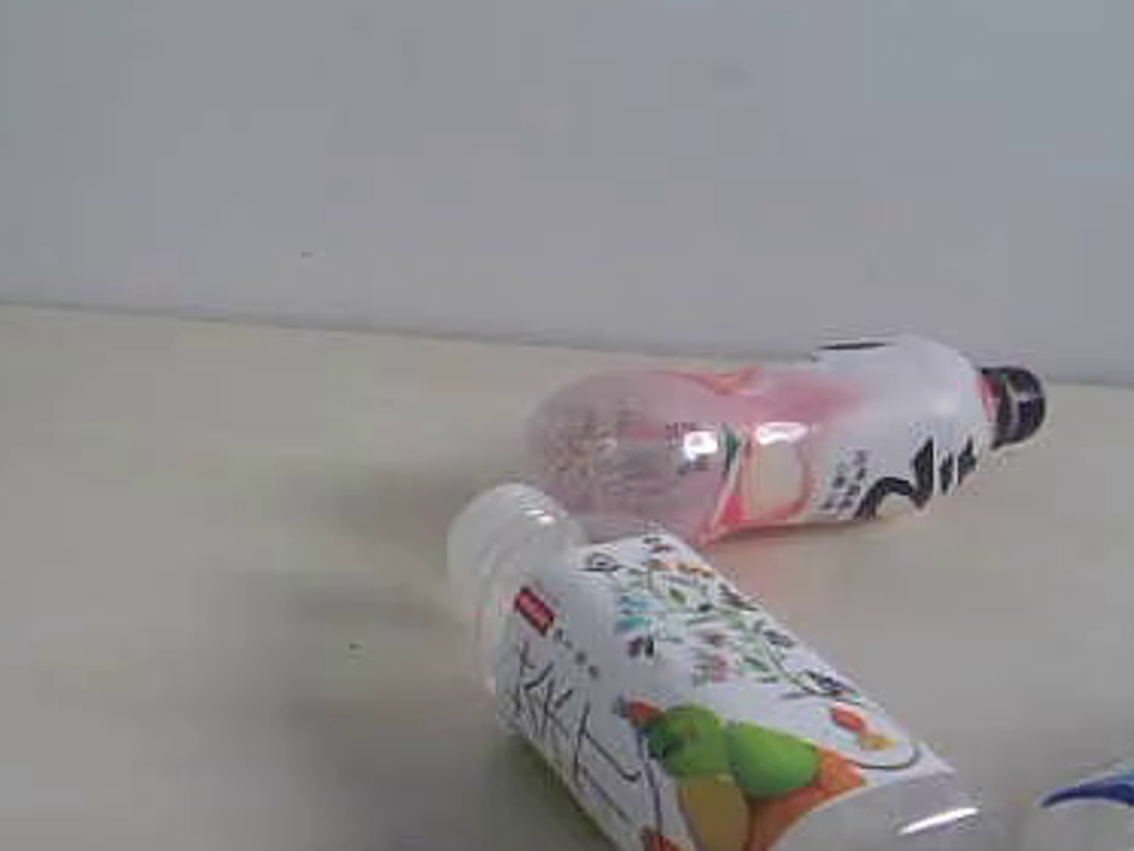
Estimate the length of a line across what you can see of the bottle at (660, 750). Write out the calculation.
Physical size ≈ 6.7 cm
Edges: (593, 818), (782, 629)
Size in pixels = √((782 - 593)² + (818 - 629)²) = 267 px
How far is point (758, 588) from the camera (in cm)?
51.0
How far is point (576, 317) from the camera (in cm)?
69.7
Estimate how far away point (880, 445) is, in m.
0.52
